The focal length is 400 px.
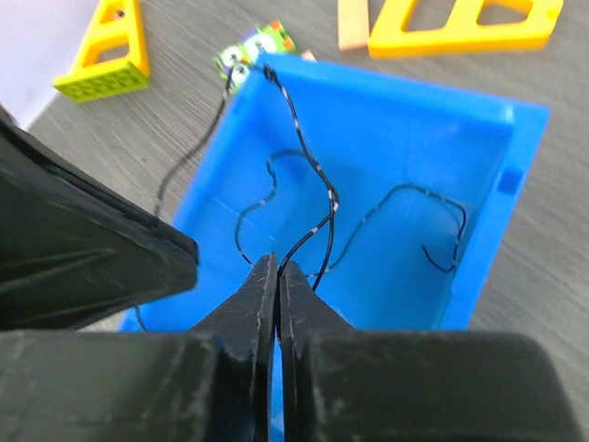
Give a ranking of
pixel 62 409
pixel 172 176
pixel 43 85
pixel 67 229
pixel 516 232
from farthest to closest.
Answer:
pixel 43 85 → pixel 172 176 → pixel 516 232 → pixel 67 229 → pixel 62 409

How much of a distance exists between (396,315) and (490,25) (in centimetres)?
23.1

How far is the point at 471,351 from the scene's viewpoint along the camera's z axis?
1.34 inches

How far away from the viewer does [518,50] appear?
0.30 metres

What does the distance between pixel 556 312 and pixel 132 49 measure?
42.7cm

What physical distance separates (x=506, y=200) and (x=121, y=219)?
15.0 cm

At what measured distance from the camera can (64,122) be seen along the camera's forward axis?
0.43m

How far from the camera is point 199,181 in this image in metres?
0.21

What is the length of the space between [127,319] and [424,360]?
0.20 metres

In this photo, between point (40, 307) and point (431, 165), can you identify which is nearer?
point (40, 307)

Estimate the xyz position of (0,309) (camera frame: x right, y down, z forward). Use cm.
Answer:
(-9.1, 2.7, 12.0)

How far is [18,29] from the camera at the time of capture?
0.44m

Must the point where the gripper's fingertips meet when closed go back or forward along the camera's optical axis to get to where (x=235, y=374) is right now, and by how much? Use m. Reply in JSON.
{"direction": "back", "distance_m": 0.105}

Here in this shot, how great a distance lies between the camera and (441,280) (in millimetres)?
265

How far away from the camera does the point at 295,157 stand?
0.29 m

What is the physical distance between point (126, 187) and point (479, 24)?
0.33 m

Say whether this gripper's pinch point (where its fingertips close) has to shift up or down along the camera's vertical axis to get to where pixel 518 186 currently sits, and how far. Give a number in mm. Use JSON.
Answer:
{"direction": "up", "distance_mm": 32}

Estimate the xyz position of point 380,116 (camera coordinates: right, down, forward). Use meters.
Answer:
(0.046, -0.056, 0.215)

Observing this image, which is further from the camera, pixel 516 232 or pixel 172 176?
pixel 172 176

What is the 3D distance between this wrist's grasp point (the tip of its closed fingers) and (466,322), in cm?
7.7

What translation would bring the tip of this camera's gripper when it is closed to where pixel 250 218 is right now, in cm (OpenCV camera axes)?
(-2.3, -1.9, 11.6)

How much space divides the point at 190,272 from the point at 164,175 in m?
0.23

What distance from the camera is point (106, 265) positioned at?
0.445 feet

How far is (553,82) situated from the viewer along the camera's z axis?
0.28 metres

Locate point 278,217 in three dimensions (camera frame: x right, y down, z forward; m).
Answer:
(-0.012, -0.002, 0.298)

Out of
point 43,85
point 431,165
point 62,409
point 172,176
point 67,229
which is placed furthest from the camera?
point 43,85

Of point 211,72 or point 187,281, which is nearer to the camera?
point 187,281
